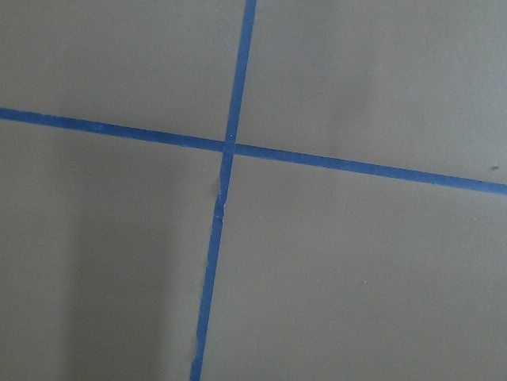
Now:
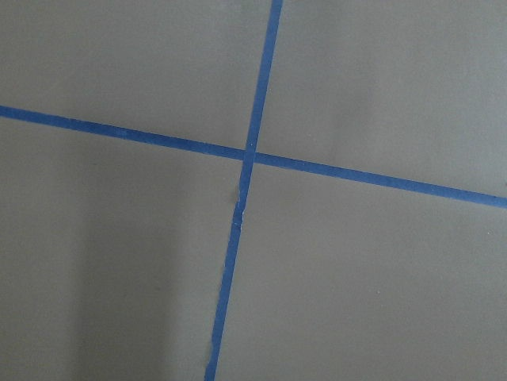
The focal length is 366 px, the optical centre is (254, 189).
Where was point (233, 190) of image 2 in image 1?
[213, 183]
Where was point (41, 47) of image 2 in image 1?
[12, 42]
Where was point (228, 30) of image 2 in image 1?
[203, 19]
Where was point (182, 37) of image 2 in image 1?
[156, 28]
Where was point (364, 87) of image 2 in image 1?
[344, 74]
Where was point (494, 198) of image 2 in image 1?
[480, 183]
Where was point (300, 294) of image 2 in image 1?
[285, 286]
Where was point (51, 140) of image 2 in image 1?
[26, 137]
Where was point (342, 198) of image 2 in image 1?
[325, 187]
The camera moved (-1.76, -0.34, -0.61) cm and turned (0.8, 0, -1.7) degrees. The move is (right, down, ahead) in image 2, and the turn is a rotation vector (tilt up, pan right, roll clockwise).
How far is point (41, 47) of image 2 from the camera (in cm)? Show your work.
Same point in image 1: (12, 42)
Lens distortion: small
Corrected for the turn = (12, 42) rotated by (-0.8, 0, 1.7) degrees = (18, 41)
Disparity in x = 18 − 41 = -23 px
Pixels from centre = 18 − 254 = -236 px
Depth = (focal length × move right − pixels from centre × move ahead) / disparity = (366 × (-1.76) − (-236) × (-0.61)) / (-23) = (-644.16 − 143.96) / (-23) = -788.12 / (-23) = 34.3 cm
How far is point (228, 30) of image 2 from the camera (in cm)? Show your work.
Same point in image 1: (203, 19)
Lens distortion: small
Corrected for the turn = (203, 19) rotated by (-0.8, 0, 1.7) degrees = (208, 24)
Disparity in x = 208 − 228 = -20 px
Pixels from centre = 208 − 254 = -46 px
Depth = (focal length × move right − pixels from centre × move ahead) / disparity = (366 × (-1.76) − (-46) × (-0.61)) / (-20) = (-644.16 − 28.06) / (-20) = -672.22 / (-20) = 33.6 cm
